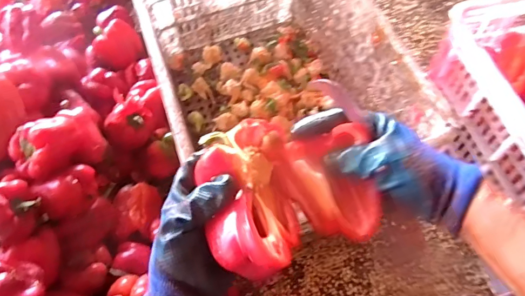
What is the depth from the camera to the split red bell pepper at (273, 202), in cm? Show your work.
Edge pixels: (195, 183), (372, 183)
Real size across the view ≈ 15.7 cm
Size in the image = 372 − 195 = 177 px
Focal length ≈ 420 px
Distance from the camera = focal length × real size / size in the image = 420 × 15.7 / 177 = 37.3 cm
